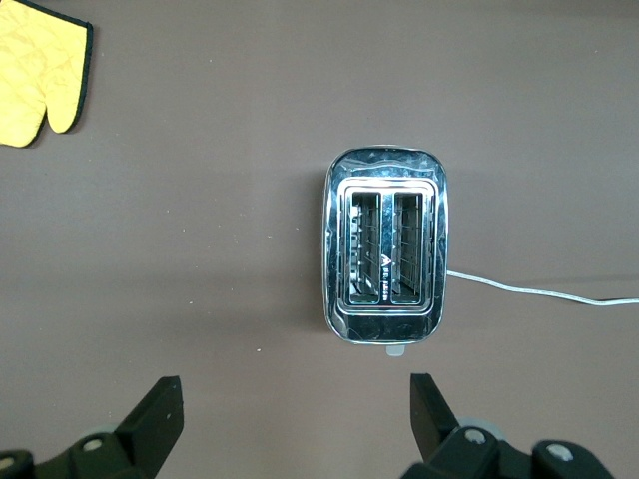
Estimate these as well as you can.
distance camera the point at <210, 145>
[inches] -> Maybe 25 inches.
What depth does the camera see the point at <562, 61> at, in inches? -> The point at <562, 61> sits about 25 inches away.
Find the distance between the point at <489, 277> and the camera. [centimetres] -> 66 centimetres or so.
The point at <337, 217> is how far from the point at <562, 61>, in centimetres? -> About 50 centimetres apart.
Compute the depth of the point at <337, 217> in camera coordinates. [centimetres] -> Maybe 47 centimetres.
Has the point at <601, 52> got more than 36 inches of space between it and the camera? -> No
